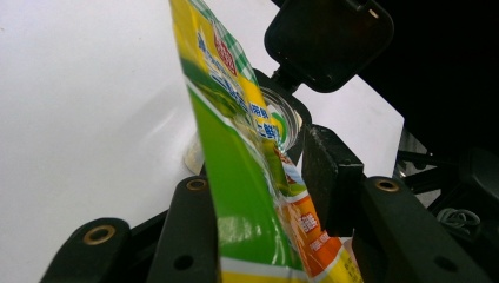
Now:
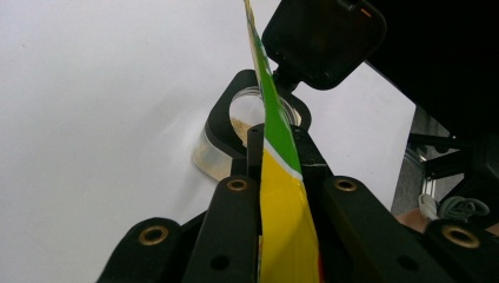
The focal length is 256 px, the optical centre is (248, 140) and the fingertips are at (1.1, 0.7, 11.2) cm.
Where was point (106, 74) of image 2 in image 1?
[94, 67]
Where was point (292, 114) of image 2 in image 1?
[293, 116]
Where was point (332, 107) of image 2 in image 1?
[327, 115]
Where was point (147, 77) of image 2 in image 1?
[139, 72]
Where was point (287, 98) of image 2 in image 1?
[288, 99]
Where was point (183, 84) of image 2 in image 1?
[176, 81]
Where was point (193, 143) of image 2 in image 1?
[186, 142]
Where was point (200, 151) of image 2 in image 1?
[193, 152]
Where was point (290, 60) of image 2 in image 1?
[292, 61]
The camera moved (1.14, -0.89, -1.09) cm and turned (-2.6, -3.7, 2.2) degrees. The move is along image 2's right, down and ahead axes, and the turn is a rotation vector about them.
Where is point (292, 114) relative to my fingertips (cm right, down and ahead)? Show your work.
In image 1: (293, 116)
Lens distortion: small
With the camera's turn undone = (293, 116) rotated by (2.6, 3.7, -2.2) degrees = (309, 102)
Shift in x = 309 - 292 = 17 px
Pixels from centre = 309 - 248 = 61 px
Depth = (focal length × move right - pixels from centre × move ahead) / shift = (256 × 1.14 - 61 × (-1.09)) / 17 = (291.84 - (-66.49)) / 17 = 358.33 / 17 = 21.1 cm
Right of the camera = (x - centre x) × depth / focal length = (292 - 248) × 21.1 / 256 = 3.6 cm
Down from the camera = (y - centre y) × depth / focal length = (114 - 140) × 21.1 / 256 = -2.1 cm
From the fingertips = (right, down, depth) - fingertips = (3.6, -2.1, 21.1) - (1.1, 0.7, 11.2) = (2.5, -2.8, 9.9) cm
Would closing now pinch that exact spot? no
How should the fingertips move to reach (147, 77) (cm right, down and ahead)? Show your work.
In image 1: (139, 72)
Lens distortion: small
With the camera's turn undone = (139, 72) rotated by (2.6, 3.7, -2.2) degrees = (154, 65)
Shift in y = 65 - 77 = -12 px
Pixels from centre = 65 - 140 = -75 px
Depth = (focal length × move down - pixels from centre × move ahead) / shift = (256 × (-0.89) - (-75) × (-1.09)) / (-12) = (-227.84 - 81.75) / (-12) = -309.59 / (-12) = 25.8 cm
Right of the camera ≈ -10.2 cm
Down from the camera ≈ -6.5 cm
From the fingertips = (right, down, depth) - fingertips = (-10.2, -6.5, 25.8) - (1.1, 0.7, 11.2) = (-11.3, -7.2, 14.6) cm
Would closing now pinch that exact spot? no
